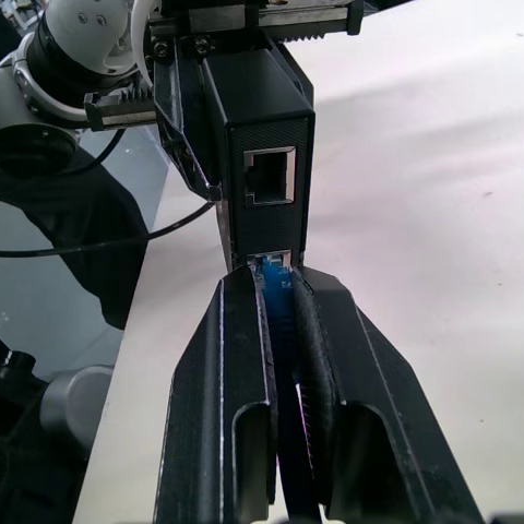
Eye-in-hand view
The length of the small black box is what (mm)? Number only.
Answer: 52
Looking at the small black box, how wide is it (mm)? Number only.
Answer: 21
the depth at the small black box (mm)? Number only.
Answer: 98
